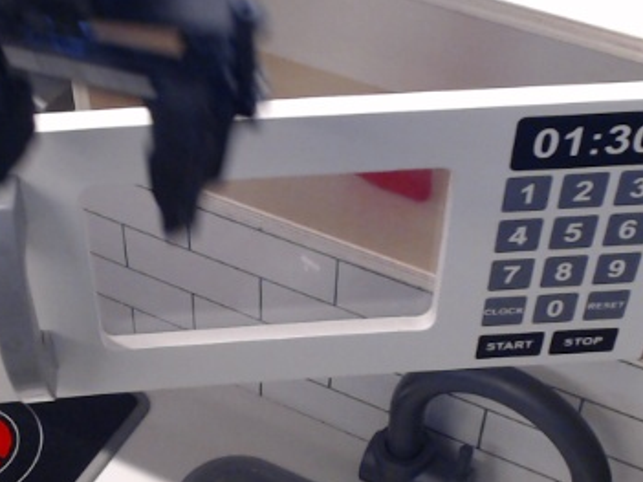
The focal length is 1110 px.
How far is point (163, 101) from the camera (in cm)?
26.5
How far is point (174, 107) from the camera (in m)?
0.27
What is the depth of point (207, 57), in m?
0.27
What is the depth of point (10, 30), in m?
0.29
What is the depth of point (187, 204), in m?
0.29
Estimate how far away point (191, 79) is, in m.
0.27
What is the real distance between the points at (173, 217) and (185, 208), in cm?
0.6
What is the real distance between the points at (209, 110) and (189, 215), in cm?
3.4
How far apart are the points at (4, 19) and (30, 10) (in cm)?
3.1
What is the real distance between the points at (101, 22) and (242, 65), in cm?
3.4
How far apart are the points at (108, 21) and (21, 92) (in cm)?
6.7
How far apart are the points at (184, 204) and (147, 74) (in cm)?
3.6
